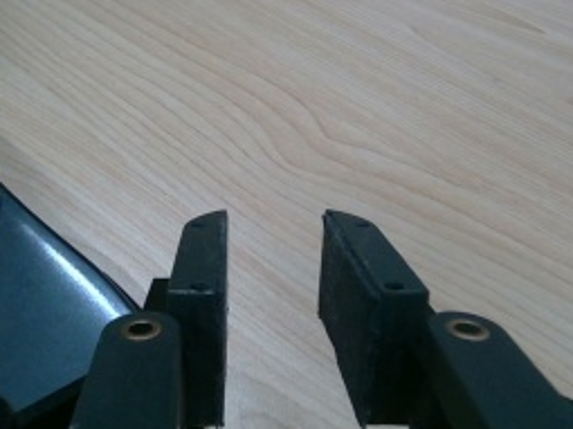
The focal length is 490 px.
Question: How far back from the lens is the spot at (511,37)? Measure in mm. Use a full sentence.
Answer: The spot at (511,37) appears at a camera distance of 288 millimetres.

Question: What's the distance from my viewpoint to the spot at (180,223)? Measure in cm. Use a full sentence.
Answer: The distance from the camera to the spot at (180,223) is 18.4 centimetres.

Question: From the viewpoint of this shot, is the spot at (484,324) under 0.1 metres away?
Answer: Yes

